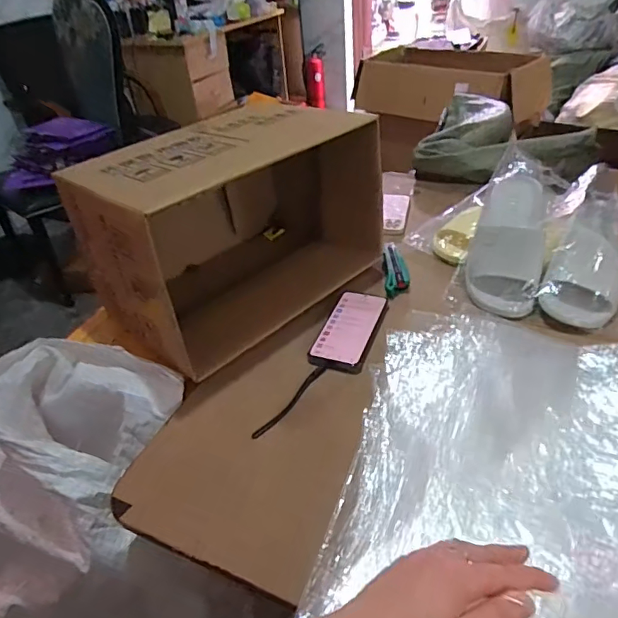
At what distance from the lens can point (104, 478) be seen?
1.963 feet

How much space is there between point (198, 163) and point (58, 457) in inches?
16.14

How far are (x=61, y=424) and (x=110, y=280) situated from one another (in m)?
0.223

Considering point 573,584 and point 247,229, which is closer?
point 573,584

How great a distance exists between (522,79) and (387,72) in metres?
0.628

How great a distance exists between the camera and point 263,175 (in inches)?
37.05

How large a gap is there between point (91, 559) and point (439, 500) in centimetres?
40.6

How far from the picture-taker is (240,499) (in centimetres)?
52.9

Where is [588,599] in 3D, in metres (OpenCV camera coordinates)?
(0.226, 0.235, 0.389)

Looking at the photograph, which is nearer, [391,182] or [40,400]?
[40,400]

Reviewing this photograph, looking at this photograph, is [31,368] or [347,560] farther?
[31,368]

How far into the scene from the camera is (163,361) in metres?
0.673

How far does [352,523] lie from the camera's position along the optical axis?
45.3 cm

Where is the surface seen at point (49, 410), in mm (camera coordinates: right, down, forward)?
(-375, 146, 707)

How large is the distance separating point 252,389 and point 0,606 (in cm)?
49.4

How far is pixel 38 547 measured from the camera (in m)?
0.641

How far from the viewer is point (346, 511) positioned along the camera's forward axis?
1.518ft

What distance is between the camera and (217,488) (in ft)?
1.769

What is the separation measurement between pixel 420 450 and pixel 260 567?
0.651ft

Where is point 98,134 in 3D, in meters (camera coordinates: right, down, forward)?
(-0.776, -0.642, 1.805)

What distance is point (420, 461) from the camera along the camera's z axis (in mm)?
491

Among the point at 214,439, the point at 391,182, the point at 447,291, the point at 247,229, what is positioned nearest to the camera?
the point at 214,439

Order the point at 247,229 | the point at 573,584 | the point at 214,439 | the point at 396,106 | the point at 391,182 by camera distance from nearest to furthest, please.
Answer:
1. the point at 573,584
2. the point at 214,439
3. the point at 247,229
4. the point at 391,182
5. the point at 396,106
